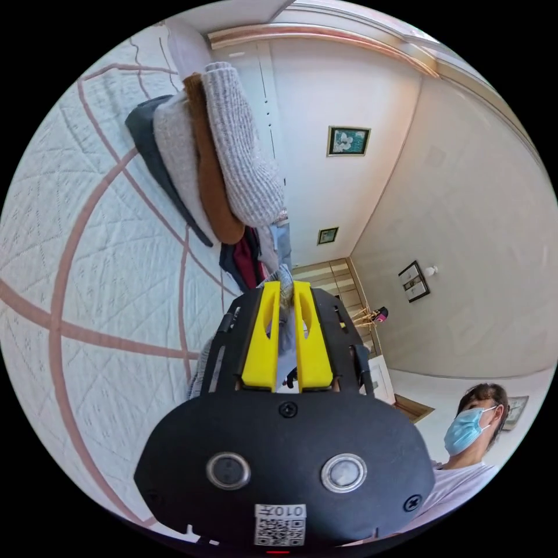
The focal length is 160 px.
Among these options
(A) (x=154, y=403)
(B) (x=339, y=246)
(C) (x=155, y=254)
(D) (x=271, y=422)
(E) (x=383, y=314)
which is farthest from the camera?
(B) (x=339, y=246)

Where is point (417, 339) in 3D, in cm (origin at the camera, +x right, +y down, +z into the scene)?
(302.4, 120.3, 273.5)

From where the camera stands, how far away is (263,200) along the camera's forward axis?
390 mm

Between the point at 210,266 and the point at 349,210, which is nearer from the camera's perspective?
the point at 210,266

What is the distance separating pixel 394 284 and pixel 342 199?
7.678ft

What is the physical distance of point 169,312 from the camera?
0.886 feet

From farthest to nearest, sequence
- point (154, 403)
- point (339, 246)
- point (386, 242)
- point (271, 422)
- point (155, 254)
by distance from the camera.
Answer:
point (339, 246), point (386, 242), point (155, 254), point (154, 403), point (271, 422)

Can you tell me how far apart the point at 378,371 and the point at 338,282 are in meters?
3.32

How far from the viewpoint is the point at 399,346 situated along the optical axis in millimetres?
3359

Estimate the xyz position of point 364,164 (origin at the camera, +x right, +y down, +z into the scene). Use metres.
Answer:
(1.549, -2.235, 2.289)

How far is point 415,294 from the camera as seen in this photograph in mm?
2724

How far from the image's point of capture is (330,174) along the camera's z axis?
248.9cm

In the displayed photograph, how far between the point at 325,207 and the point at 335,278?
2.84 m

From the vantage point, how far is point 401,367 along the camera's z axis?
3.28 meters

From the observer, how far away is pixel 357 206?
3357 millimetres

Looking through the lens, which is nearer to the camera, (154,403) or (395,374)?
(154,403)

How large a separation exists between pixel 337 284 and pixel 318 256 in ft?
3.92

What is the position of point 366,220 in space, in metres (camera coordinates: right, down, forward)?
(2.338, -1.764, 3.881)

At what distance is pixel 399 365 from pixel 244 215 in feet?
16.43

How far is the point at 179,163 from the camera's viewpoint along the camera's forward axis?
0.24 m

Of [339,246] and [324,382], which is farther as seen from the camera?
[339,246]

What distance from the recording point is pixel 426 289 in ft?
7.79

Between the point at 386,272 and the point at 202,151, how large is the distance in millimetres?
4461
